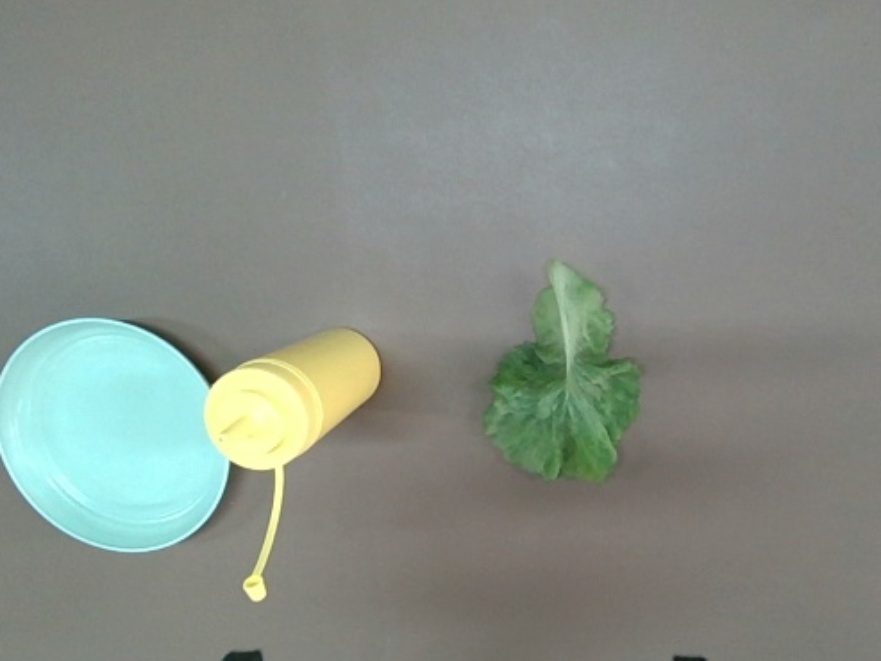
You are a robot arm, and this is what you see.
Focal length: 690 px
Checking: how far is the mint-green plate at (106, 445) from the yellow squeeze bottle at (279, 401) in inches? ~11.3 inches
Looking at this photo, is the mint-green plate or the yellow squeeze bottle farther from where the picture was taken? I'd go with the mint-green plate.
need width of the lettuce leaf
[inches] I'd put it at 4.3 inches.
Please report the distance between the lens and the lettuce leaf. [inches] Roughly 21.2 inches.
